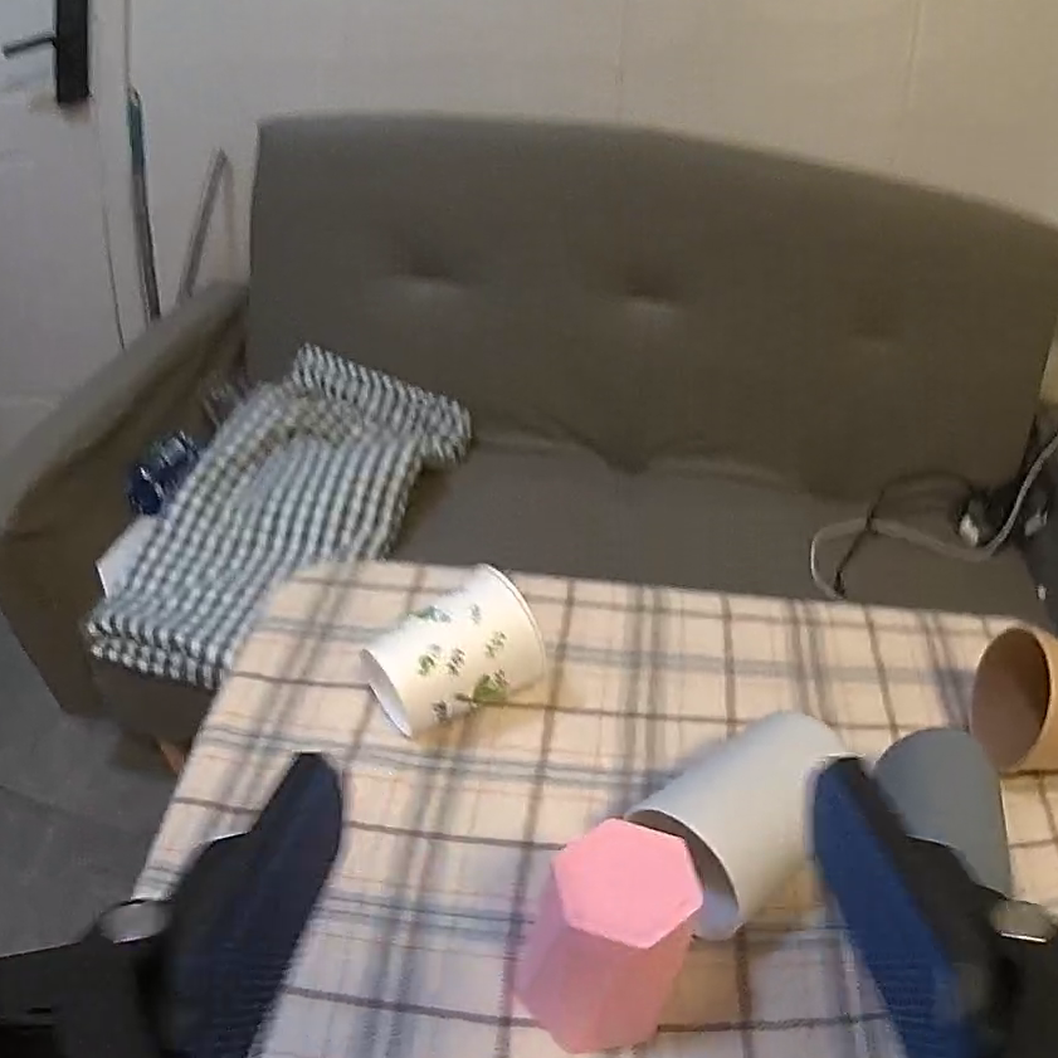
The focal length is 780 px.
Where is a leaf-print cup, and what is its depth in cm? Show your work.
Pixel: (461, 654)
Opposite edges: (426, 607), (481, 705)
Size in pixels = √((481 − 426)² + (705 − 607)²) = 112 px
Physical size ≈ 5.9 cm
Depth = focal length × physical size ÷ size in pixels = 780 × 5.9 ÷ 112 = 41.1 cm
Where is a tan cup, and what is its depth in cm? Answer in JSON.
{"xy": [1054, 705], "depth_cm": 36.6}
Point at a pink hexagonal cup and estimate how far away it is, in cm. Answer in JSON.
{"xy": [614, 915], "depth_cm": 23.6}
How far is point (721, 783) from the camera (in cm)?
32.1
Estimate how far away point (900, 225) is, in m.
0.89
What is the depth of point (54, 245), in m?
1.11
